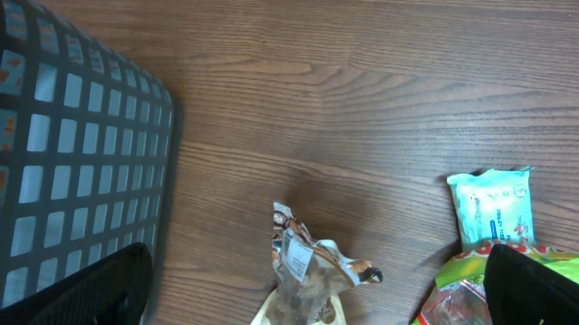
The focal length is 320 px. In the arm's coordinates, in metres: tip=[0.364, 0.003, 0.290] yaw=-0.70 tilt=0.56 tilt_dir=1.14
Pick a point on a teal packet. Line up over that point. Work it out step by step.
Teal packet: at (491, 193)
Spot straight below the gripper: (352, 199)
Gap right in the image: about 0.144 m
Gap up in the image: about 0.010 m
Image right, in the arm's axes = (cos(yaw), sin(yaw)) = (cos(-0.70), sin(-0.70)) = (0.765, -0.644)
Image up, in the arm's axes = (-sin(yaw), cos(yaw)) = (0.644, 0.765)
Move = gap right * image right + gap up * image up = 0.144 * (0.765, -0.644) + 0.010 * (0.644, 0.765) = (0.117, -0.085) m
New position = tip + move = (0.364, 0.003) + (0.117, -0.085) = (0.481, -0.082) m
Length of the move = sqrt(0.117^2 + (-0.085)^2) = 0.145 m
Lined up to begin with (within 0.02 m)? 0.145 >= 0.02, so no
